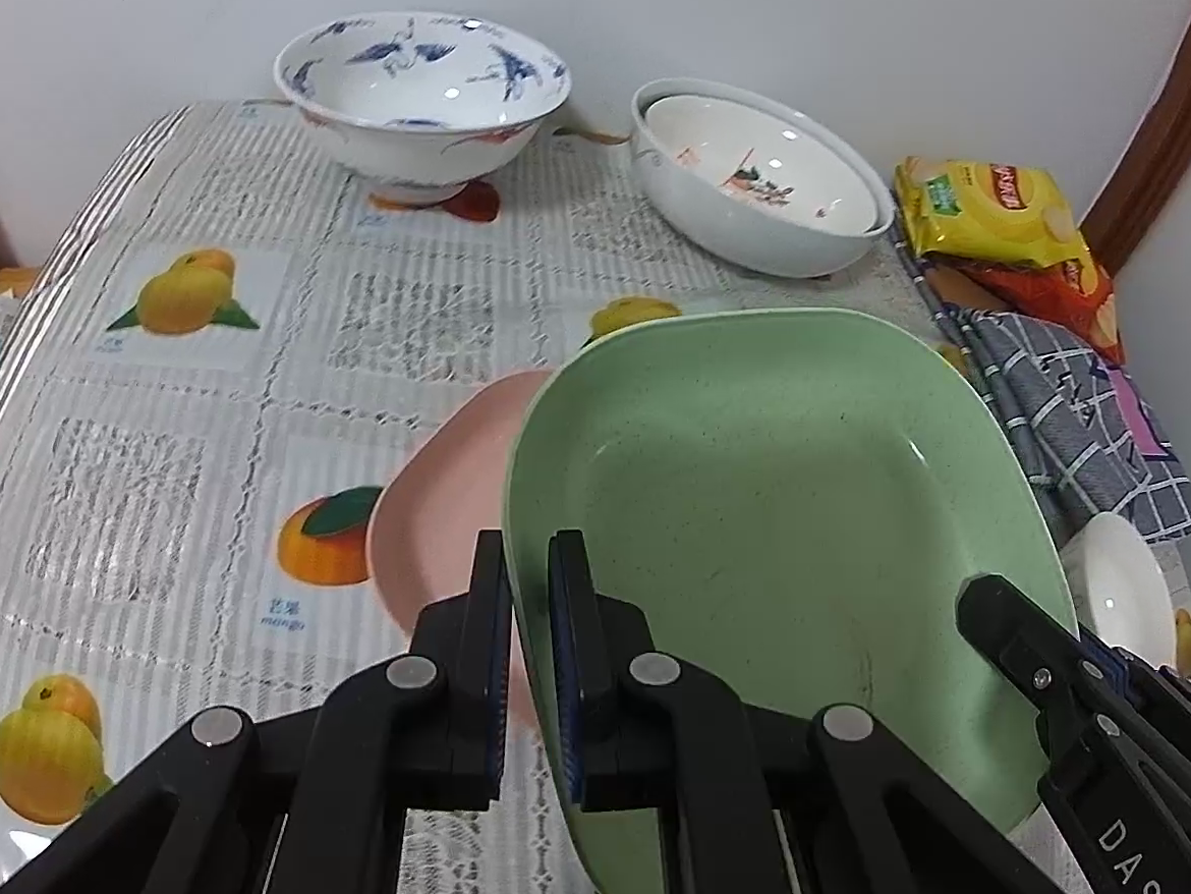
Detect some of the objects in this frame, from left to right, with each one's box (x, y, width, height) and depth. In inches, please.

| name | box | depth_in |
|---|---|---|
| white bowl | [274, 11, 296, 195] | 16.2 |
| pink plate | [366, 370, 185, 358] | 9.5 |
| white bowl | [631, 78, 264, 200] | 17.7 |
| yellow snack bag | [896, 157, 196, 111] | 15.8 |

